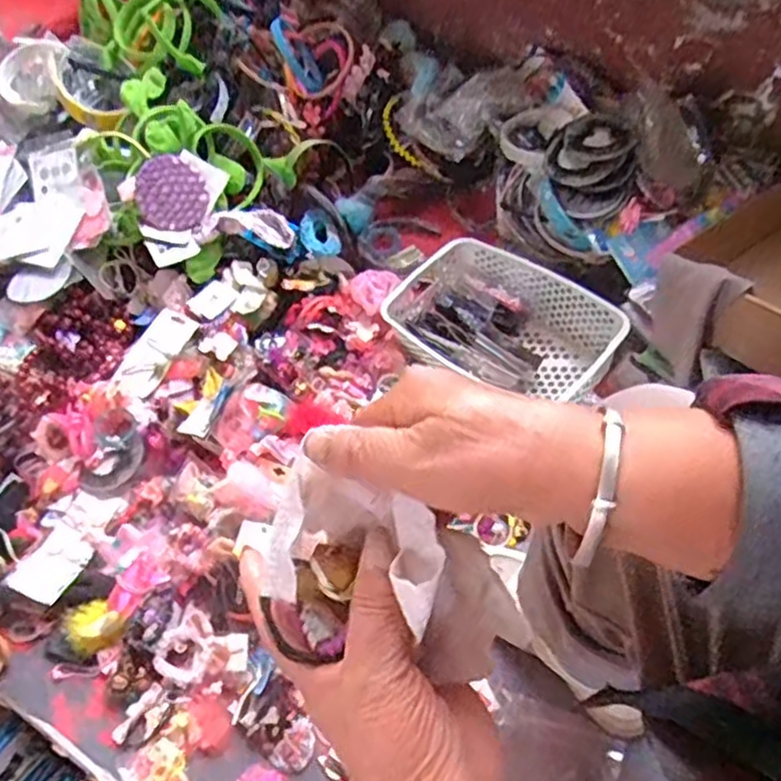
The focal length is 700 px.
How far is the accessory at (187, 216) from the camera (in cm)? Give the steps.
Edges: (183, 150), (183, 261)
Actual size ~ 15.4 cm
Apparent size = 261 - 150 = 111 px
Distance from the camera = focal length * actual size / apparent size = 700 * 15.4 / 111 = 97.1 cm
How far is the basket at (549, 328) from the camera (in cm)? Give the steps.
Edges: (400, 282), (608, 371)
Actual size ~ 31.5 cm
Apparent size = sqrt((608 - 400)**2 + (371 - 282)**2) = 226 px
Distance from the camera = focal length * actual size / apparent size = 700 * 31.5 / 226 = 97.6 cm
